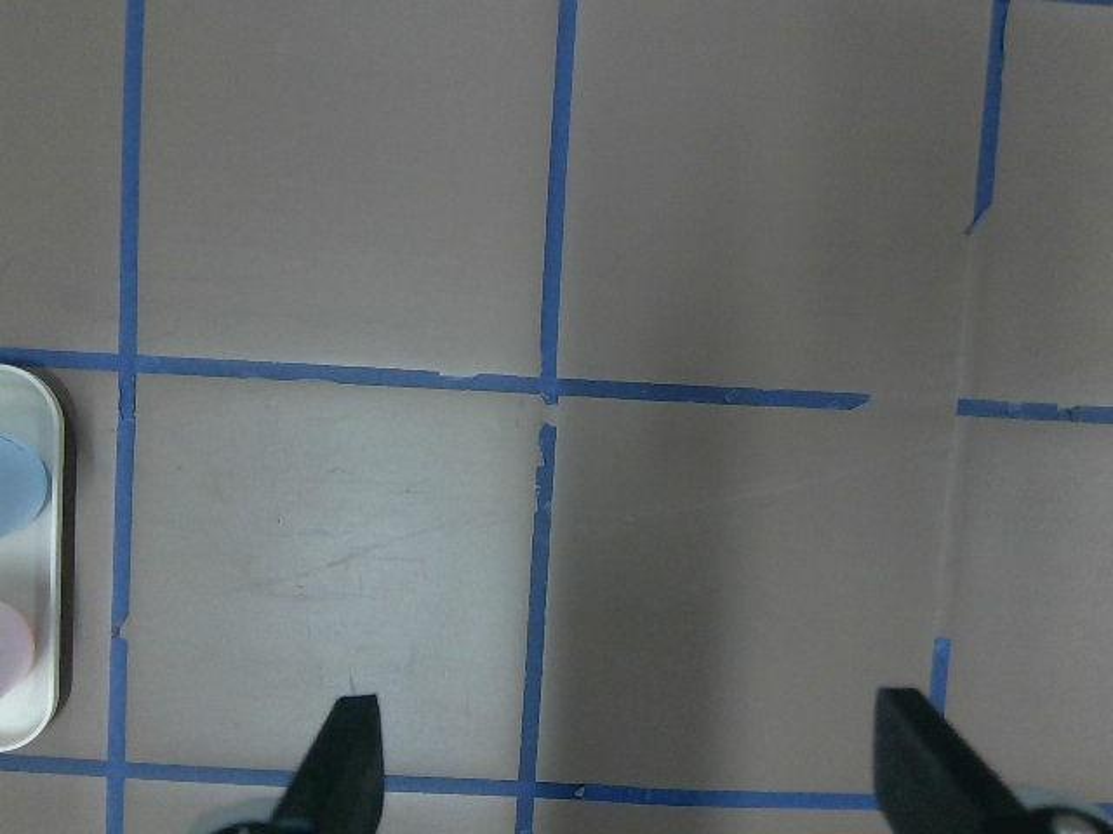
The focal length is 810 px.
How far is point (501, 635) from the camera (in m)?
0.474
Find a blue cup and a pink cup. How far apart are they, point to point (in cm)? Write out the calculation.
Blue cup: at (25, 482), depth: about 44.1 cm
Pink cup: at (18, 642), depth: about 45.1 cm
Difference in the image plane: about 9.1 cm
Depth difference = 45.1 - 44.1 = 1.0 cm
Distance = sqrt(difference in the image plane^2 + depth difference^2) = sqrt(9.1^2 + 1.0^2) = 9.2 cm
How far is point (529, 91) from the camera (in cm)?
45.5
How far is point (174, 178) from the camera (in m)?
0.454
